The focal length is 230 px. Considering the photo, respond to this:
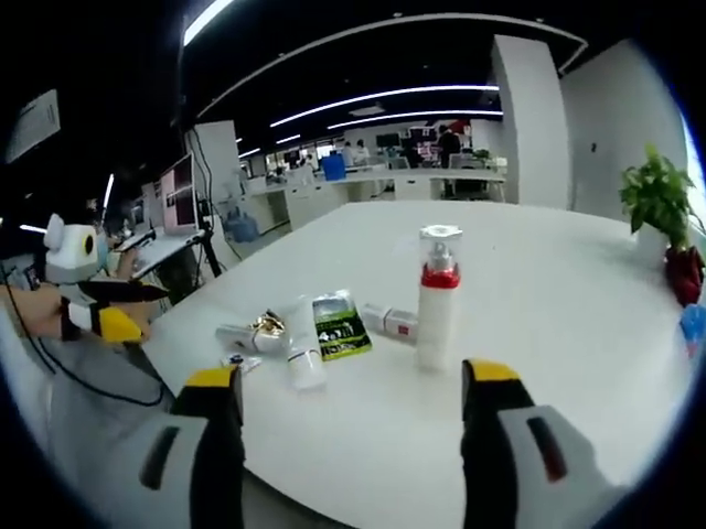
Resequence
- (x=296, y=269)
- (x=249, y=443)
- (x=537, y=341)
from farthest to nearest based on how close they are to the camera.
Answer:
(x=296, y=269), (x=537, y=341), (x=249, y=443)

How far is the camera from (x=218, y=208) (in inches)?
147.75

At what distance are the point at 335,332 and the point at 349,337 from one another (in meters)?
0.024

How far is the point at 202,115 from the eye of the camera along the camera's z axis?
10.411 feet

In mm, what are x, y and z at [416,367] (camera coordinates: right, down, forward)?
(80, 127, 254)

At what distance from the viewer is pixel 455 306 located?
0.666 feet

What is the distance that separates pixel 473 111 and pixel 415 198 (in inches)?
163.77

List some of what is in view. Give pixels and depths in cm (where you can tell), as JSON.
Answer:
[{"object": "red collar", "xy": [441, 280], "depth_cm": 19.3}, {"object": "small white-red box", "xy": [392, 321], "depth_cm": 30.5}, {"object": "gold packet", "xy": [268, 324], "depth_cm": 36.8}, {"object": "silver bottle", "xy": [235, 336], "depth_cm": 30.9}, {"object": "potted green plant", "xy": [659, 204]}]

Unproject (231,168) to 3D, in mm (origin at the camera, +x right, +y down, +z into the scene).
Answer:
(-2470, -1977, 4045)

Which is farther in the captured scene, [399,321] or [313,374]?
[399,321]

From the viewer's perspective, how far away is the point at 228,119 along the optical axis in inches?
148.83

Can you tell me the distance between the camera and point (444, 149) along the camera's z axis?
3.583m

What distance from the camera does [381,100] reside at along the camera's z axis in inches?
182.10

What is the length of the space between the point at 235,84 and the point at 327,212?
2.638 m

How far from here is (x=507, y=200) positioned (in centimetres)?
234.8

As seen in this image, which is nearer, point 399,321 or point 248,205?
point 399,321

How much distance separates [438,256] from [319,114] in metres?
5.829

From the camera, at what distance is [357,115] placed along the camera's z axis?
4.872 m
